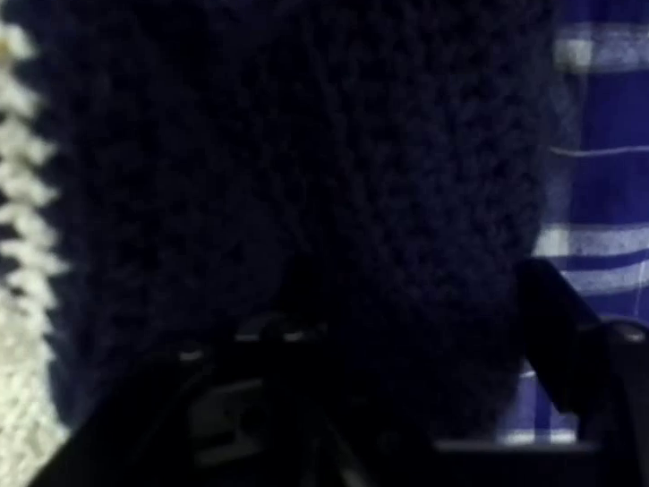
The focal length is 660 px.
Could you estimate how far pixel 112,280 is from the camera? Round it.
Roughly 13cm from the viewpoint.
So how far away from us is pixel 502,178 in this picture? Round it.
Pixel 502,178 sits about 15cm away.
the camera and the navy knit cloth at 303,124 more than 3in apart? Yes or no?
Yes.
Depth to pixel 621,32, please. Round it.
Its depth is about 15cm.
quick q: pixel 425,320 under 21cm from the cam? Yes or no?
Yes.
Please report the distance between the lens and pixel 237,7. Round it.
Pixel 237,7 sits about 11cm away.
